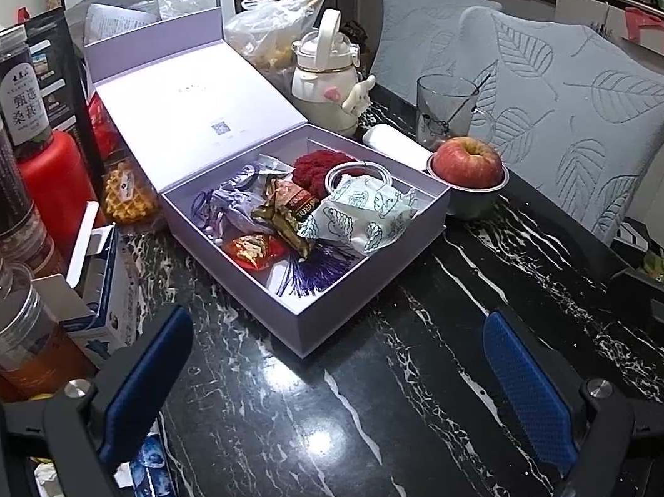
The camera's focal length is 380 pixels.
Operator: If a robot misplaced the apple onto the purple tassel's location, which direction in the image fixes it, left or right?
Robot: Right
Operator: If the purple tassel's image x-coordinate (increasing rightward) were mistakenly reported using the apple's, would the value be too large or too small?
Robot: Too large
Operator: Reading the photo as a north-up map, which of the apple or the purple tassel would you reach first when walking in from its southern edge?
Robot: The purple tassel
